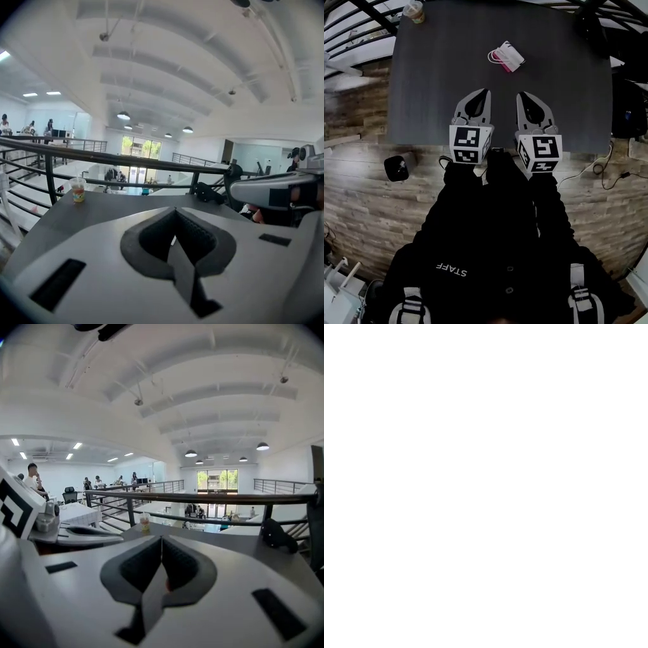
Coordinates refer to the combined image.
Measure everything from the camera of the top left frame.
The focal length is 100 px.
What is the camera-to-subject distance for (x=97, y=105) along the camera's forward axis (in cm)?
396.1

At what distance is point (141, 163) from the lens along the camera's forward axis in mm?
784

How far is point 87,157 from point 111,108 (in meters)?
6.643

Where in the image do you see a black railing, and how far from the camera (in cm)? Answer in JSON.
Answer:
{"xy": [97, 153], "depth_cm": 67.7}

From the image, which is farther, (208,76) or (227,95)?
(227,95)

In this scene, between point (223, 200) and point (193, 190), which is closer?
point (223, 200)

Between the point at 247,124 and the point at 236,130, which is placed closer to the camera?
the point at 247,124

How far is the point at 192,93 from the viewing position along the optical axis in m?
3.508

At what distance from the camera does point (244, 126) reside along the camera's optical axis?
2988 millimetres

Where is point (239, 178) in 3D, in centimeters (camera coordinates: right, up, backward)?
(105.9, -23.2, -106.3)

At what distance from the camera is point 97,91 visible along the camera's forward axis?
11.233ft

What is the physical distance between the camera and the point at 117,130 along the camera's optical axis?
21.020ft

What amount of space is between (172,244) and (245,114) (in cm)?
486.8

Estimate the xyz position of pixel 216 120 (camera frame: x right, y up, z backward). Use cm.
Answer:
(284.4, 221.2, -431.0)

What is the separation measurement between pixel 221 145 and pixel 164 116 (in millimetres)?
4093

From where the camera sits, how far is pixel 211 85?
266.1 cm

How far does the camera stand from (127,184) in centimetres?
81.4

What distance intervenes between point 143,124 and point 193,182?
6463 millimetres
